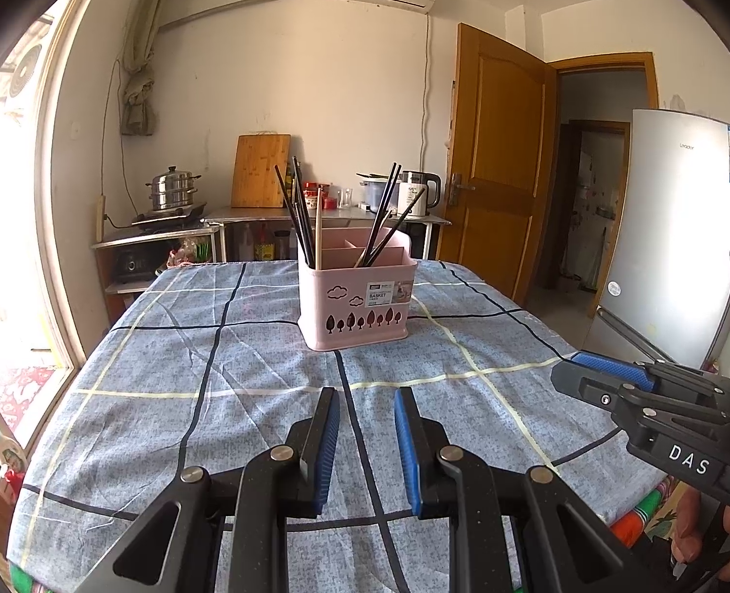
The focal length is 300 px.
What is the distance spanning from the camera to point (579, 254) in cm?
300.0

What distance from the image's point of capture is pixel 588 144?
7.956ft

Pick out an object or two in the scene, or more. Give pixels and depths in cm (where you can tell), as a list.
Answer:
- wooden cutting board (261, 177): 153.0 cm
- blue checked cloth (178, 377): 29.5 cm
- wooden door (494, 163): 148.4 cm
- steel pot (171, 192): 119.9 cm
- pink utensil basket (357, 299): 37.8 cm
- fridge (679, 241)

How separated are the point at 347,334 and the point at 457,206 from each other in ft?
4.539

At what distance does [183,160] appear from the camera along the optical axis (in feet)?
4.635

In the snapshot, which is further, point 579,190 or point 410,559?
point 579,190

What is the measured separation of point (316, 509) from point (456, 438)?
232 mm

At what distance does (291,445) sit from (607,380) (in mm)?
146

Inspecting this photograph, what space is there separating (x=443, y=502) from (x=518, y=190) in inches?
75.59

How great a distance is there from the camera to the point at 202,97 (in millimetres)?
1291

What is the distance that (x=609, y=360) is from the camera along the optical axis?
0.435ft

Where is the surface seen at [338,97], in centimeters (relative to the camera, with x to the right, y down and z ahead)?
(-15.9, -119.4, 149.5)

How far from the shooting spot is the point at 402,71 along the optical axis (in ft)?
4.868

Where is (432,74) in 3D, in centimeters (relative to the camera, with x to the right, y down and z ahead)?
(42.4, -145.5, 151.9)

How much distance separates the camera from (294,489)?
0.062m

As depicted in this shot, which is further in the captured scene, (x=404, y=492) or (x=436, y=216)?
(x=436, y=216)

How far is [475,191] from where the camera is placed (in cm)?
153.3

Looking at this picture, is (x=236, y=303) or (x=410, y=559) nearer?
(x=410, y=559)
